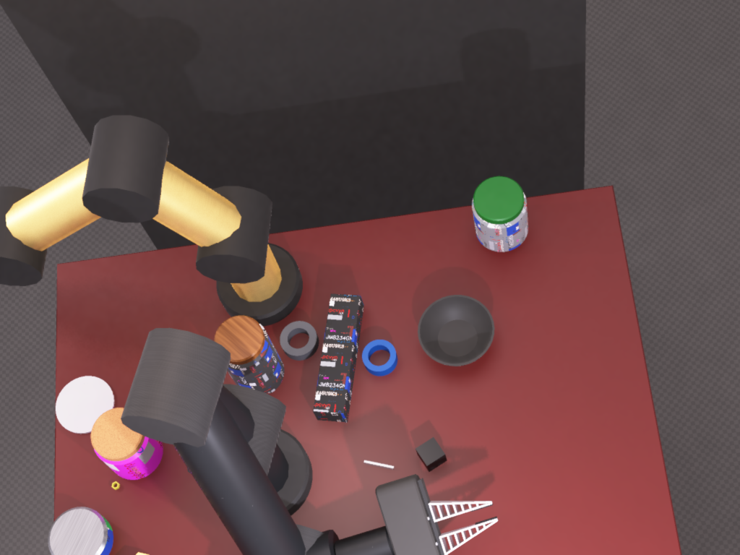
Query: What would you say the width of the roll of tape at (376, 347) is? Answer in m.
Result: It measures about 0.05m.
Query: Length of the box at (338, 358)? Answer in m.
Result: 0.19m or so.
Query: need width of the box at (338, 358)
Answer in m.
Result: I'd put it at 0.05m.
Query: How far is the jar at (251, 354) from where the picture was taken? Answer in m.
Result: Around 1.84m.
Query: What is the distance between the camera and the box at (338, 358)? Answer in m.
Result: That's 1.94m.
